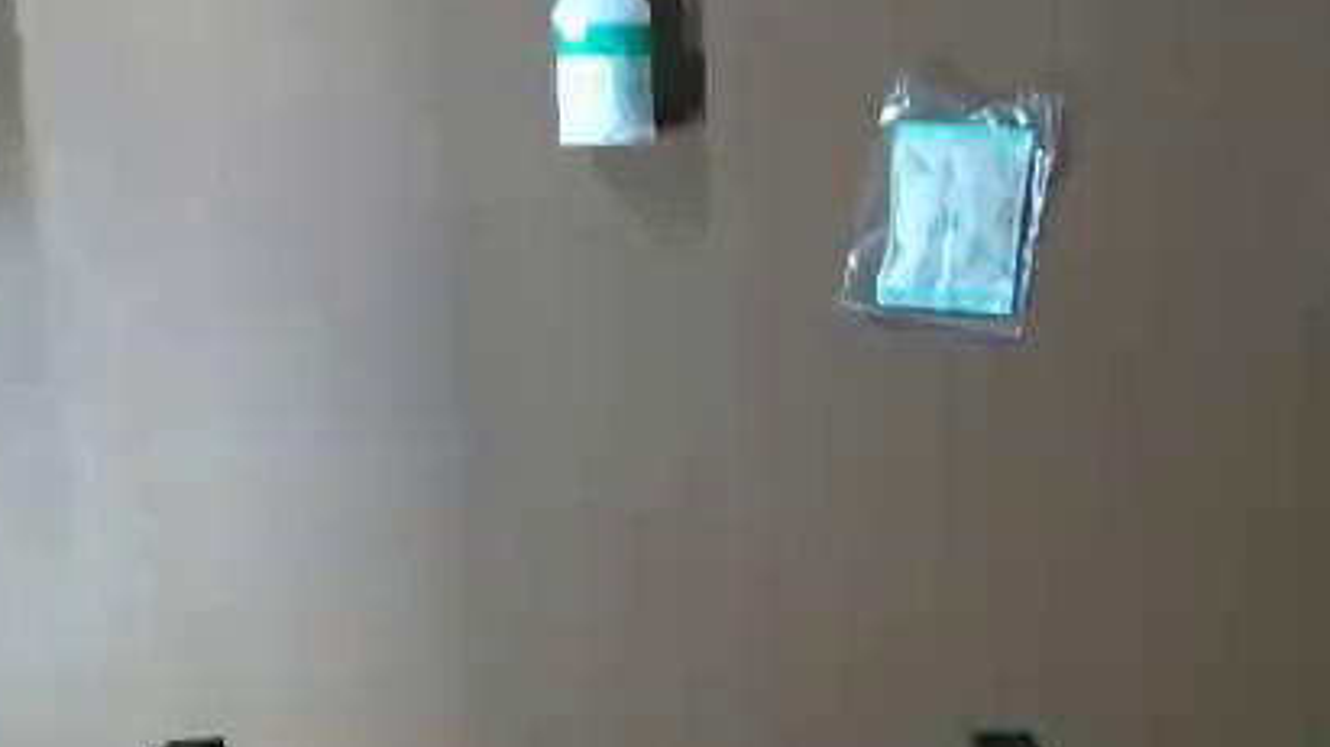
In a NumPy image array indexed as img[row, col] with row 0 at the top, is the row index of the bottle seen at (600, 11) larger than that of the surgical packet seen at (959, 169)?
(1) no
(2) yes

(1)

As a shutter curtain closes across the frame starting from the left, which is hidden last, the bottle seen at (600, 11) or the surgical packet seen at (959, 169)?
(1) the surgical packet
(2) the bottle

(1)

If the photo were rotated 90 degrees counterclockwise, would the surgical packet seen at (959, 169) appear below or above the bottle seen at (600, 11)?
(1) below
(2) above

(2)

